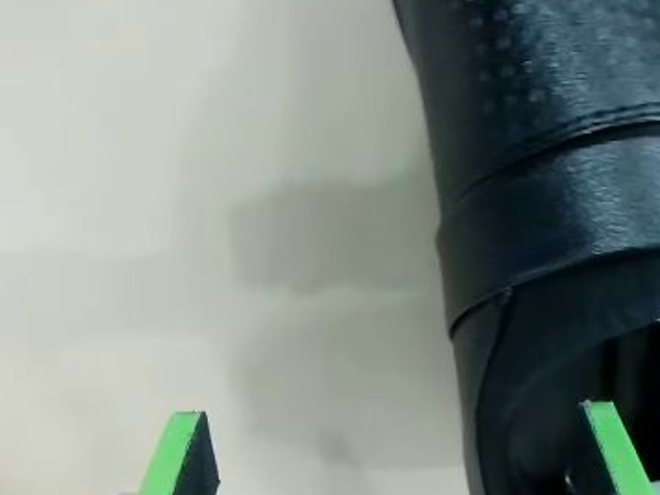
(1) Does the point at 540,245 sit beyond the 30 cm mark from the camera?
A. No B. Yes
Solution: A
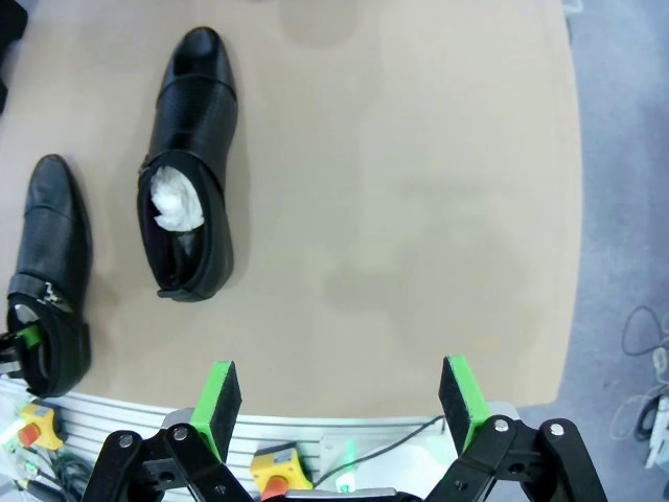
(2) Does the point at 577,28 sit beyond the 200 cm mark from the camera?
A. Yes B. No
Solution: B
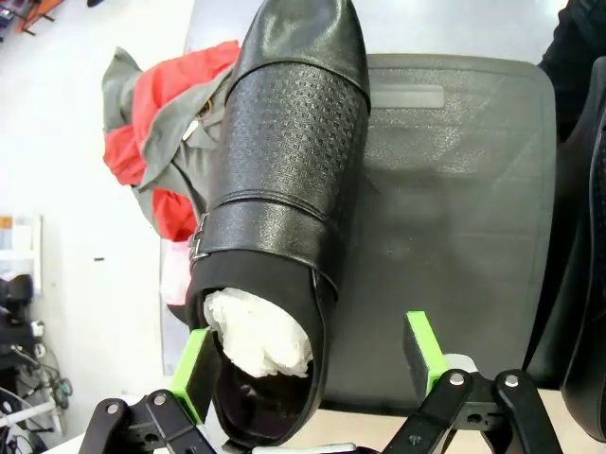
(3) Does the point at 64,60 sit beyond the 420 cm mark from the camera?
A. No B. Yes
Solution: A
